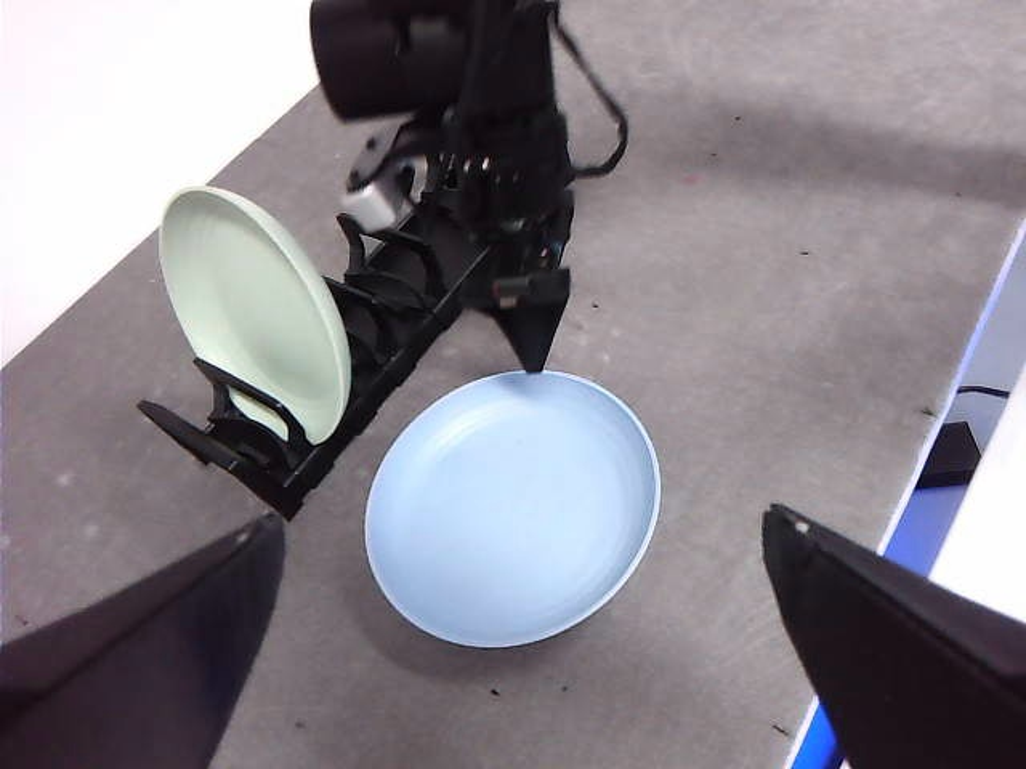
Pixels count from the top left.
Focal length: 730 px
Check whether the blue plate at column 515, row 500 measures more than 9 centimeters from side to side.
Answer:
Yes.
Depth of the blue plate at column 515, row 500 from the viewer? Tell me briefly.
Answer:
The blue plate at column 515, row 500 is at a depth of 50.1 centimeters.
